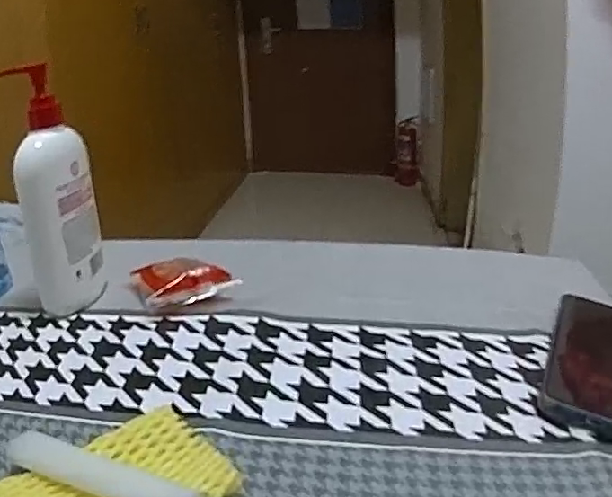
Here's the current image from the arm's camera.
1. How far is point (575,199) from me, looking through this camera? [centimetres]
Looks like 123.0 cm.
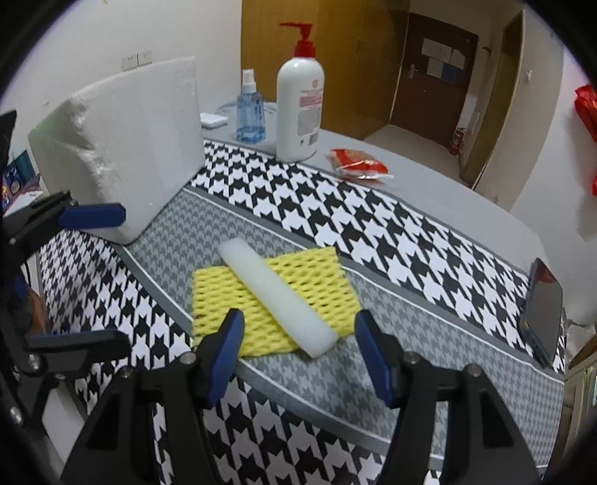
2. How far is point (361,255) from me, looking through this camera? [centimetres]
Looks like 19.4 cm.
